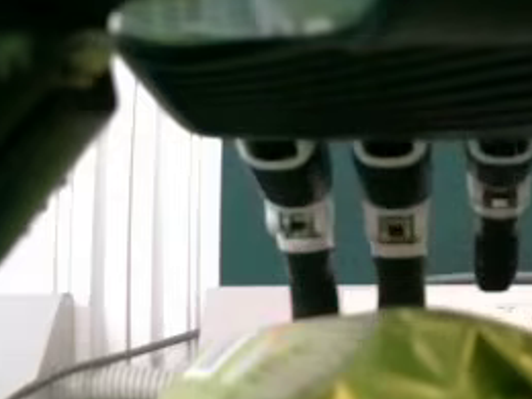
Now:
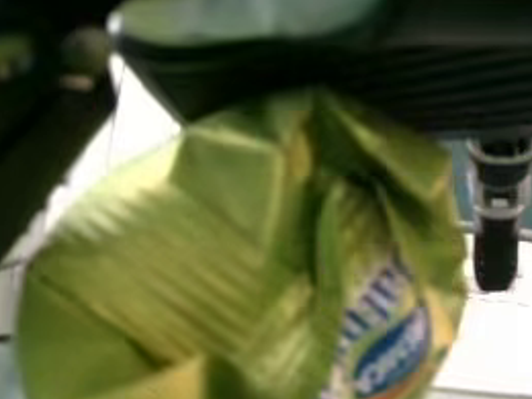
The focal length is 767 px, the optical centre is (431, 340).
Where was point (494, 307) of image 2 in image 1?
out of view
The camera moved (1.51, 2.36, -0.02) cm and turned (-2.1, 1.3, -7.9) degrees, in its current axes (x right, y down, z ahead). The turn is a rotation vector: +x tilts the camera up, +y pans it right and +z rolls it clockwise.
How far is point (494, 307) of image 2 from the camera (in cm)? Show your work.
Same point in image 1: out of view, so can't triangulate
Estimated depth: about 46.9 cm
